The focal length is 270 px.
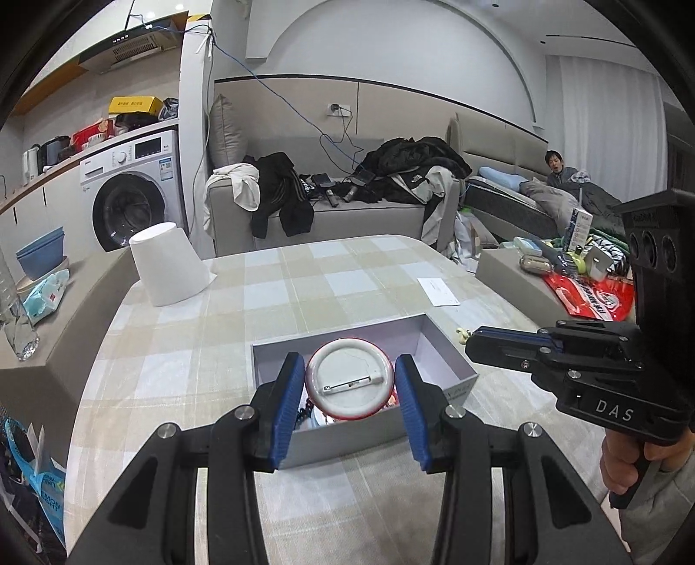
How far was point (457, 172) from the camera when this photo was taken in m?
1.380

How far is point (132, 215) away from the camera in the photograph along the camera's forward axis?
1010mm

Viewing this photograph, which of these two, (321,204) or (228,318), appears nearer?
(228,318)

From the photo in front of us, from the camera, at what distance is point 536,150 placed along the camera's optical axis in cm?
219.0

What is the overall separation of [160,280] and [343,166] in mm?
1490

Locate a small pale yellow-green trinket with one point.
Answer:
[461,333]

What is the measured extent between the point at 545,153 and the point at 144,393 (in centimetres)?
384.5

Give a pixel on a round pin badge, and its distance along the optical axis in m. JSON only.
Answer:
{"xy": [349, 380], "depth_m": 0.121}

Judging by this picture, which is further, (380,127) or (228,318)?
(380,127)

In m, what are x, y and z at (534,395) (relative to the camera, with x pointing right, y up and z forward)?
(0.224, -0.119, 0.249)

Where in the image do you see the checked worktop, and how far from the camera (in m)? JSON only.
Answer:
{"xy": [305, 277], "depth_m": 0.466}

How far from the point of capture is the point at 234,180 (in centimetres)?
98.2

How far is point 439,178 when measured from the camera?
50.52 inches

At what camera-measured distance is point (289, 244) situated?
1197 millimetres

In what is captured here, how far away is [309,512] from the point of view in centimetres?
15.7

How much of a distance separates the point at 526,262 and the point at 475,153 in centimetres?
206.8

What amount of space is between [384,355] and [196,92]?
1.431m

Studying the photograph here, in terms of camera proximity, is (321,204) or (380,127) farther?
(380,127)

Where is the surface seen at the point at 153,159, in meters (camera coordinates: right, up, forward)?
(-0.927, 0.656, 0.897)

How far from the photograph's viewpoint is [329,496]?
17.1cm

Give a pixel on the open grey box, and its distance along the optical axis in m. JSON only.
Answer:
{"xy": [434, 348], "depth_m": 0.268}
